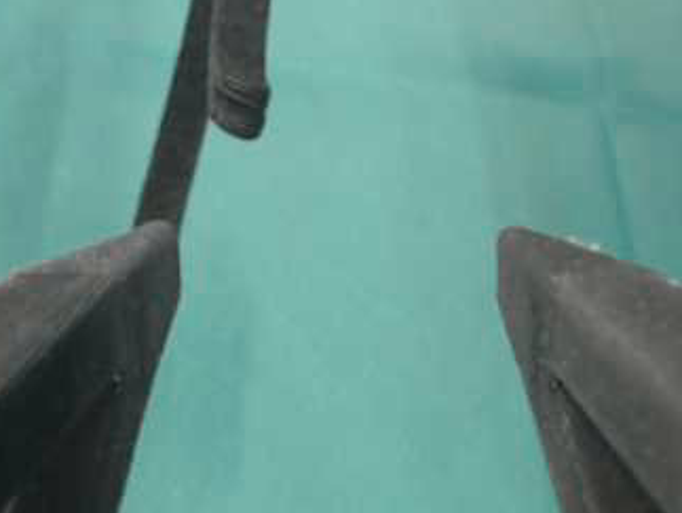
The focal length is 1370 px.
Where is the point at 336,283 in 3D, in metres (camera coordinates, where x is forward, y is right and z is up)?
(0.423, -0.001, -0.008)

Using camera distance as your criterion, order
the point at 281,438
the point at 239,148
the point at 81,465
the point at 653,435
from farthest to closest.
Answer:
the point at 239,148
the point at 281,438
the point at 81,465
the point at 653,435

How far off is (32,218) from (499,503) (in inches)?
6.43

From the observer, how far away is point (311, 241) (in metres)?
0.43

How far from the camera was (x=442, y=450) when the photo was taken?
38.8 centimetres

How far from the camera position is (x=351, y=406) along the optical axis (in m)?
0.39

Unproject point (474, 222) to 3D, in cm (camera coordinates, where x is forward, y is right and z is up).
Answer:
(45.2, 4.4, 1.1)

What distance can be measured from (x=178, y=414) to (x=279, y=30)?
0.18m

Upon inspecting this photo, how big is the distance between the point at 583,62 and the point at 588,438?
415 mm

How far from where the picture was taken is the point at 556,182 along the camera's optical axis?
1.554 feet

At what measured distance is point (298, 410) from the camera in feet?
1.27

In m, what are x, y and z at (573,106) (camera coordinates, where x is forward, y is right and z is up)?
(0.504, 0.086, 0.055)

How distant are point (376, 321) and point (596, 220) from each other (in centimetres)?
9.6

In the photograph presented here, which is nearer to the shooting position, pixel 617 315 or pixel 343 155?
pixel 617 315

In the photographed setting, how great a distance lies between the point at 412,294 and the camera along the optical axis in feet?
1.40

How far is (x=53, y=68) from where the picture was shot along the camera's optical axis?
465mm

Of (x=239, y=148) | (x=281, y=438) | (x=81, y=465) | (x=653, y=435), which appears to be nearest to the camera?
(x=653, y=435)

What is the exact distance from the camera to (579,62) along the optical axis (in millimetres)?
522

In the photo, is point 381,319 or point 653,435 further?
point 381,319

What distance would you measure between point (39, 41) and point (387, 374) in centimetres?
17.5

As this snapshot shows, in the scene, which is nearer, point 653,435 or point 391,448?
point 653,435

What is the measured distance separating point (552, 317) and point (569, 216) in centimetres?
33.7

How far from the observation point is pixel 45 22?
481mm
